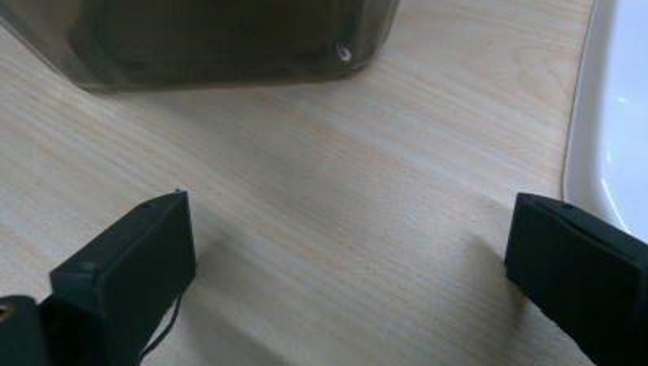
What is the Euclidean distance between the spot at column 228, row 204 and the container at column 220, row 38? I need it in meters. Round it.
My estimate is 0.05 m.
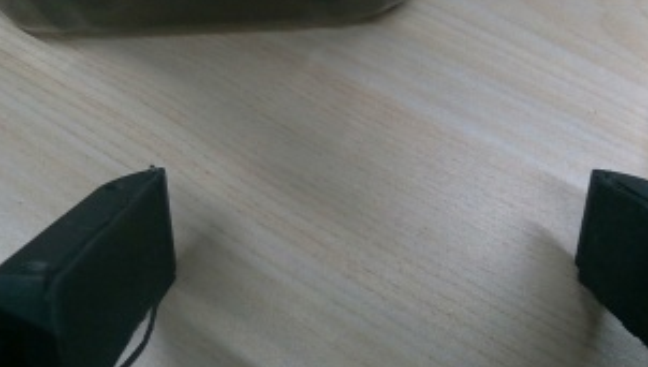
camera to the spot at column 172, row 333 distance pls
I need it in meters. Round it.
It's about 0.10 m away.
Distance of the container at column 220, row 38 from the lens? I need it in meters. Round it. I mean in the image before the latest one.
0.11 m from the camera.
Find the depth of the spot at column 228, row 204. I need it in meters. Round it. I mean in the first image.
It's about 0.11 m away.
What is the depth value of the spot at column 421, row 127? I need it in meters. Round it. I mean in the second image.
Approximately 0.12 m.
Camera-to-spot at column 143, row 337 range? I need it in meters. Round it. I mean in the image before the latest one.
The depth is 0.07 m.
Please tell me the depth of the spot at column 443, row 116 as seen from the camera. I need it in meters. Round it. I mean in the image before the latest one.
It's roughly 0.13 m from the lens.
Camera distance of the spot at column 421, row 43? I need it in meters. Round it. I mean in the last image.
About 0.13 m from the camera.
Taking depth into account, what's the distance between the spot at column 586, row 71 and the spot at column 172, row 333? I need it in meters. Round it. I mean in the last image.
0.12 m
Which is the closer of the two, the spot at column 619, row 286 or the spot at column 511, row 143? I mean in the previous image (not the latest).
The spot at column 619, row 286 is in front.
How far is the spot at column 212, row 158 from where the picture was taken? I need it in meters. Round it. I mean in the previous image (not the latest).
Roughly 0.12 m from the viewpoint.
